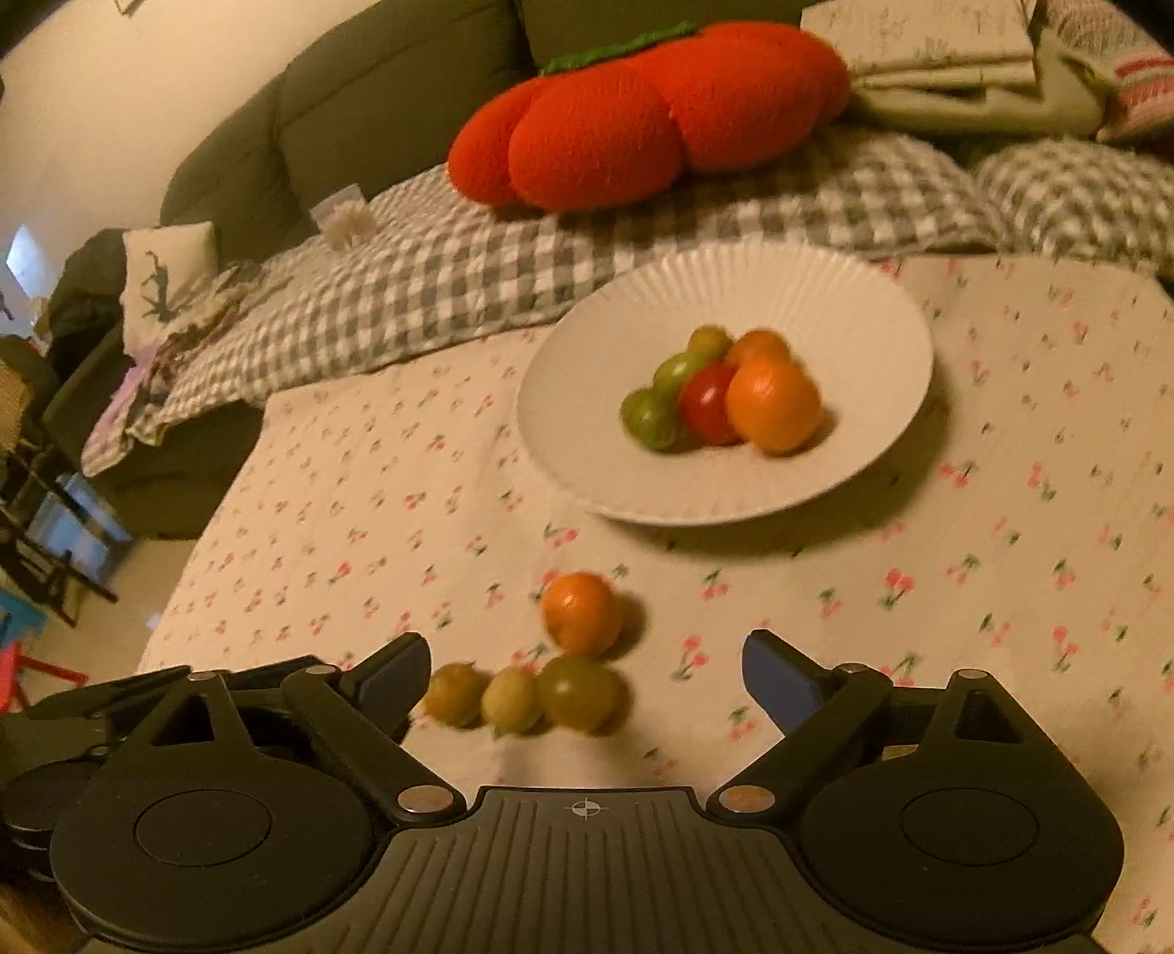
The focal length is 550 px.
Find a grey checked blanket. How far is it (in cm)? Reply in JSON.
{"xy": [441, 279], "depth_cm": 42.7}
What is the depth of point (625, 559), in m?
0.252
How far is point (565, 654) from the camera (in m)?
0.214
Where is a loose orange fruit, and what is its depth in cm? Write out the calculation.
Position in the image: (582, 613)
Edges: (539, 607), (625, 620)
Size in the image = sqrt((625 - 539)^2 + (620 - 607)^2) = 87 px
True size ≈ 3.5 cm
Depth = focal length * true size / size in the image = 550 * 3.5 / 87 = 22.1 cm
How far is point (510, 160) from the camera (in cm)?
34.4
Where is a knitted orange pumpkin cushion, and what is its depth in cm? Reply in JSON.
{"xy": [646, 111], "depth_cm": 29.8}
